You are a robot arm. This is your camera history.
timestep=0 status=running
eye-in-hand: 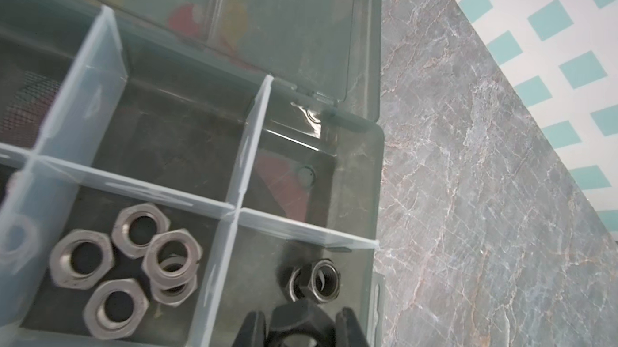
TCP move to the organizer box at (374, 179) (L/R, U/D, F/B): 4.5 cm to the right, 0.4 cm up, 8.3 cm forward.
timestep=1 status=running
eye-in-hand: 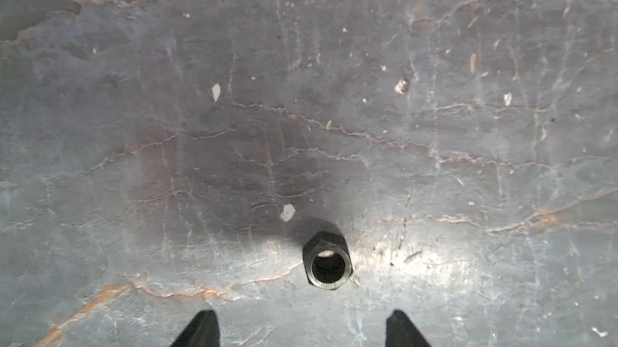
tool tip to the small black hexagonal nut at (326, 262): 4.5 cm.
